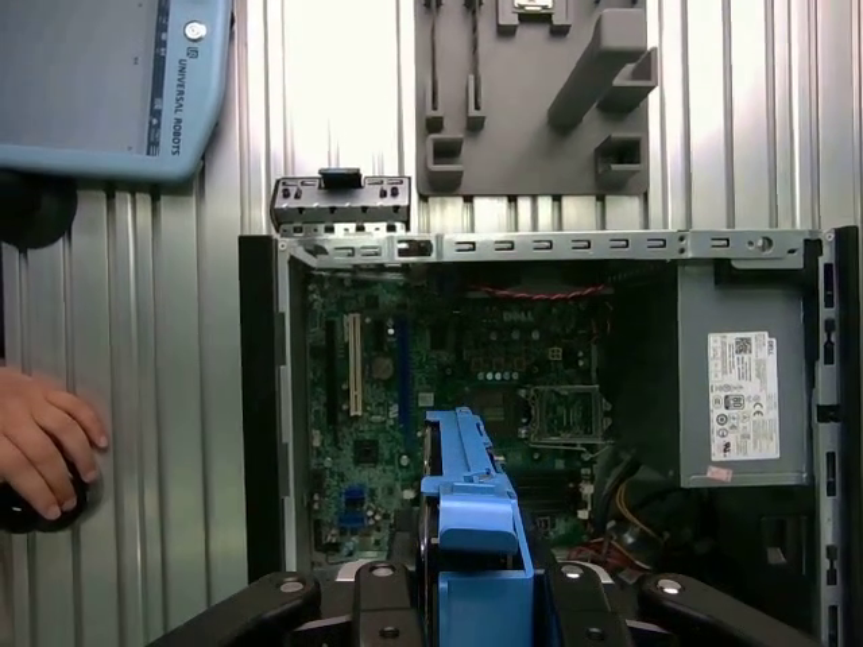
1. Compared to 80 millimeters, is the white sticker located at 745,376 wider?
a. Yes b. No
b
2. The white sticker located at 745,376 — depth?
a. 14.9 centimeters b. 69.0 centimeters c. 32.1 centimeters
c
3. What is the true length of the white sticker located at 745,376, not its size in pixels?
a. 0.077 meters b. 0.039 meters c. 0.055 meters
a
